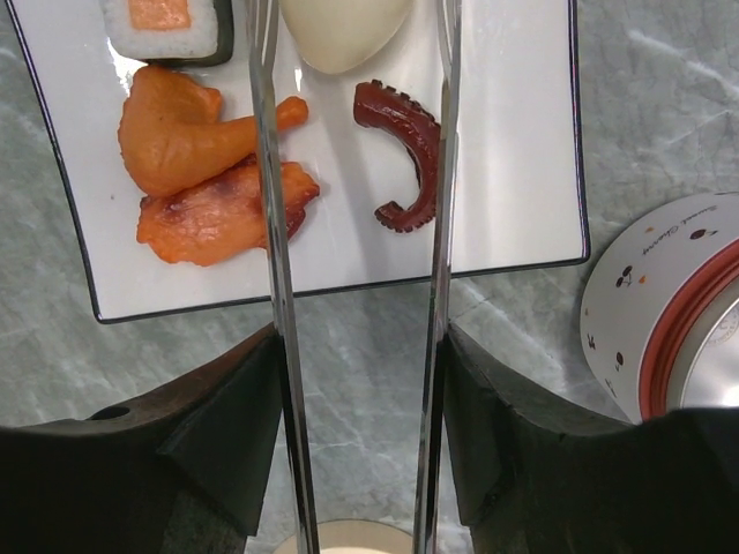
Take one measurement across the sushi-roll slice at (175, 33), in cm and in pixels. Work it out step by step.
Real size ≈ 4.4 cm
Endpoints: (107, 33), (233, 33)
Size in pixels = 233 - 107 = 126 px
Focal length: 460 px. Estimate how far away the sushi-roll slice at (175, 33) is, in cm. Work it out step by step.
Depth = focal length · real size / size in pixels = 460 · 4.4 / 126 = 16.1 cm
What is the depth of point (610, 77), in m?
0.192
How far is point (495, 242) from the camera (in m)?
0.192
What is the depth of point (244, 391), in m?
0.102
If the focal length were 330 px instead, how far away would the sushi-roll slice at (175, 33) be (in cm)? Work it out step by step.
Depth = focal length · real size / size in pixels = 330 · 4.4 / 126 = 11.5 cm
